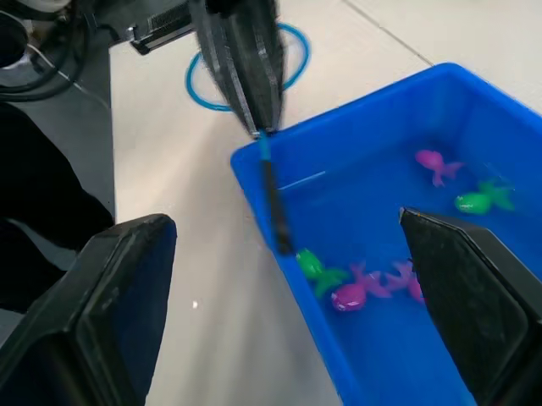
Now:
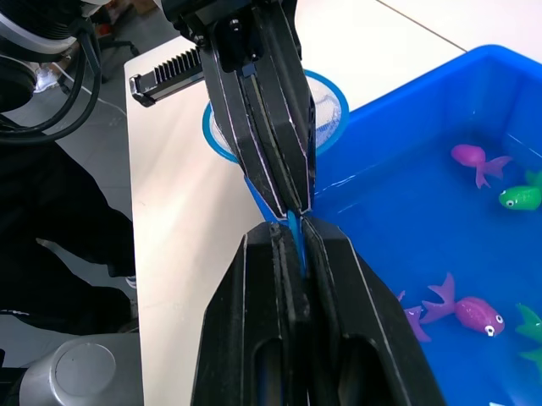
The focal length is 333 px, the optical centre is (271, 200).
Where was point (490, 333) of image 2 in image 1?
hidden
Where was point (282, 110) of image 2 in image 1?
moved
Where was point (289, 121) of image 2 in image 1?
moved
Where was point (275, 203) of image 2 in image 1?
moved
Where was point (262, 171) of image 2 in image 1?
moved
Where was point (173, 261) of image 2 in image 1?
hidden
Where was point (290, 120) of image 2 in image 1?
moved
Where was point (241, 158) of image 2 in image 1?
moved
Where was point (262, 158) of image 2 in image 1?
moved
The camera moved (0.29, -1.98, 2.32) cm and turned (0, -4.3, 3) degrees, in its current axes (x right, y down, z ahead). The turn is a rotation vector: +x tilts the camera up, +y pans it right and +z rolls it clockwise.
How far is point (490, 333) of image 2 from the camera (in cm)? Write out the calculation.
In image 1: hidden, so can't triangulate
Depth ≈ 17.6 cm
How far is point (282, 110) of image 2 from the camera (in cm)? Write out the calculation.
In image 1: it moved, so can't triangulate
Depth ≈ 10.5 cm
